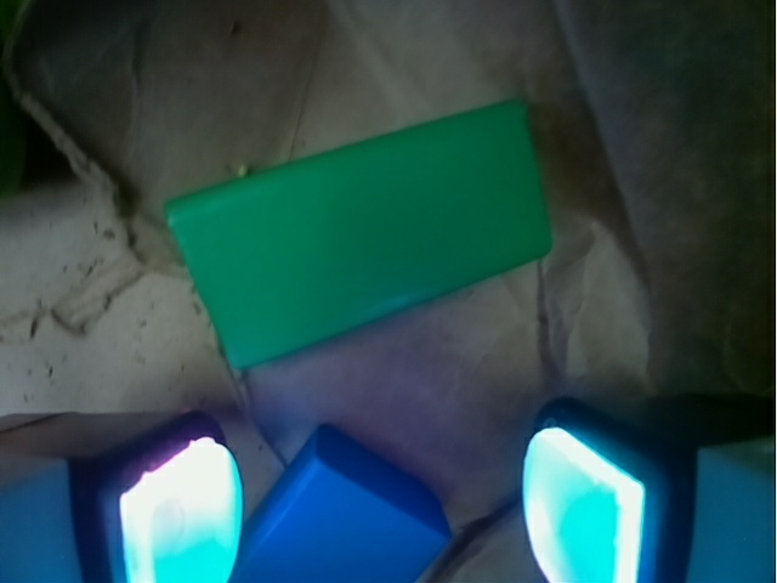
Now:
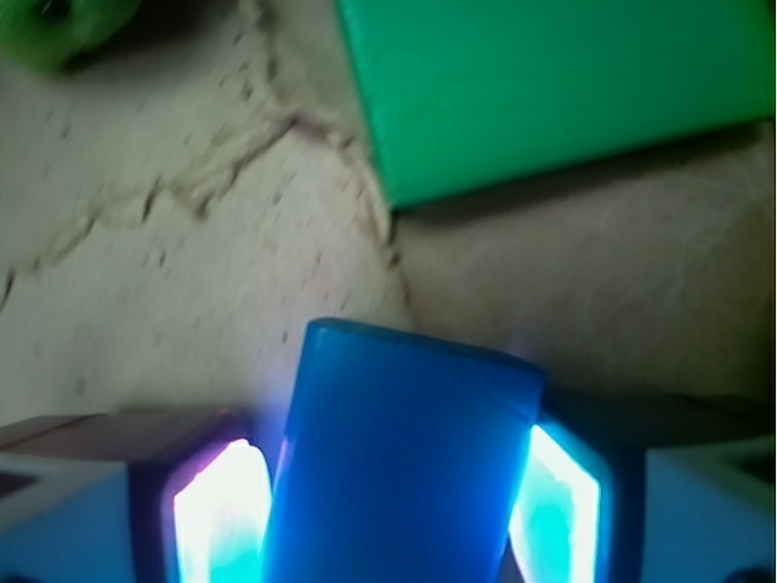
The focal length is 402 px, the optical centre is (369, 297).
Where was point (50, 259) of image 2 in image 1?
out of view
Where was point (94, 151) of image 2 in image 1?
out of view
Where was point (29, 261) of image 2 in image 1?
out of view
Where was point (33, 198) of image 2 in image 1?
out of view
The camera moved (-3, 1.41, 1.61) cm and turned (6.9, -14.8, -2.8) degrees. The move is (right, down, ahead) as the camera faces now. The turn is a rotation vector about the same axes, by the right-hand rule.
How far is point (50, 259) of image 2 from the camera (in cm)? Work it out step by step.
In image 1: out of view, so can't triangulate
Depth by eye ≈ 7.4 cm
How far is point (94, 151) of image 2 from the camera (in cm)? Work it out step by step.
In image 1: out of view, so can't triangulate
Depth by eye ≈ 7.5 cm
